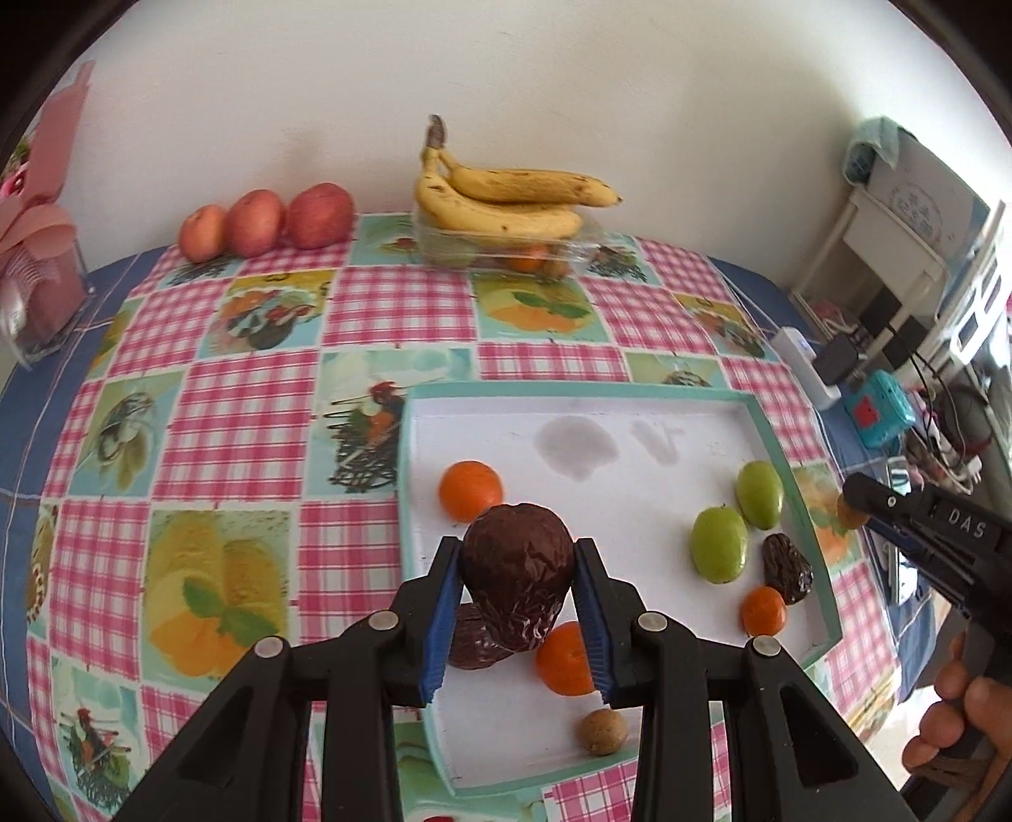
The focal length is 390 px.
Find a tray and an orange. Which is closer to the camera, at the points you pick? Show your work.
Tray: at (497, 729), depth ≈ 16.3 cm
Orange: at (468, 486), depth ≈ 20.3 cm
Comparison: 16.3 < 20.3
Closer to the camera: tray
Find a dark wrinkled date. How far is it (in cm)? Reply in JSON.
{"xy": [785, 566], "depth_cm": 21.9}
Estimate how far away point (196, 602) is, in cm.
15.9
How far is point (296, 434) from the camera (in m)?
0.232
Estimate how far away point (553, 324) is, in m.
0.326
